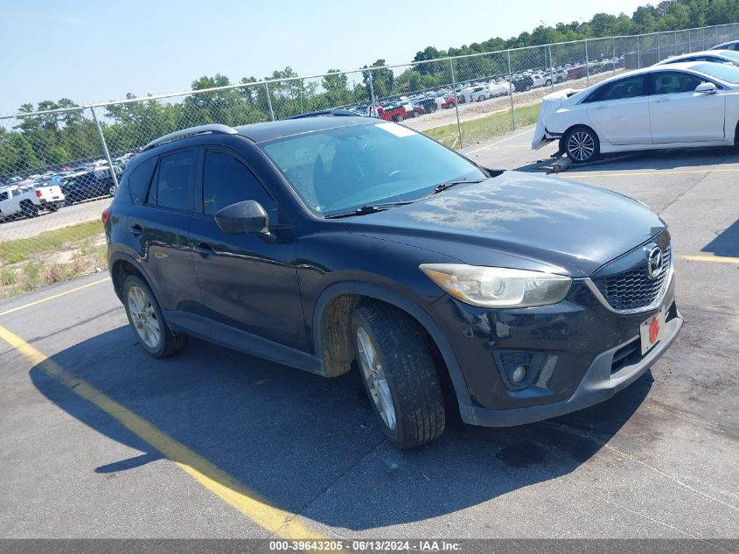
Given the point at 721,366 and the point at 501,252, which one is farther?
the point at 721,366

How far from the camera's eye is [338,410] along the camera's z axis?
4188 millimetres

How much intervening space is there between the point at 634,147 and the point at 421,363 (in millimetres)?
9332

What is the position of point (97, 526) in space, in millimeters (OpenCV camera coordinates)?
(-1413, 1295, 3383)

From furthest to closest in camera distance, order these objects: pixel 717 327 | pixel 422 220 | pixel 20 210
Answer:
1. pixel 20 210
2. pixel 717 327
3. pixel 422 220

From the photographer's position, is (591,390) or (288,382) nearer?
(591,390)

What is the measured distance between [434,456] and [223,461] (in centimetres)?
126

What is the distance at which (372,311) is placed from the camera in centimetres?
347

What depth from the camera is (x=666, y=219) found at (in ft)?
24.0

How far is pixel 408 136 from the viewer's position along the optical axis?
4.96m

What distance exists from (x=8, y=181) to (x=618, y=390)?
13037 millimetres

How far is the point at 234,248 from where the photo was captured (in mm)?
4270

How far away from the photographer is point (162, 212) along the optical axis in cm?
508

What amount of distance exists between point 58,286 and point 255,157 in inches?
271

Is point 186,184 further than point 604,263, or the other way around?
point 186,184

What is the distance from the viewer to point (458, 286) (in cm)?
307

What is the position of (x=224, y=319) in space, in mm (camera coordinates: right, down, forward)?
(-1023, 302, 4586)

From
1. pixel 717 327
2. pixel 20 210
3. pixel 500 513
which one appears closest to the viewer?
pixel 500 513

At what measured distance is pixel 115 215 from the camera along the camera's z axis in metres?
5.78

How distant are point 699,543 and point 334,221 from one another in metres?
2.35

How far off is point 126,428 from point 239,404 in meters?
0.79

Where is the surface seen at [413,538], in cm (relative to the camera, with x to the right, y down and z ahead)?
(19, 116, 288)

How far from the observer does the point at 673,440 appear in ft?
10.9
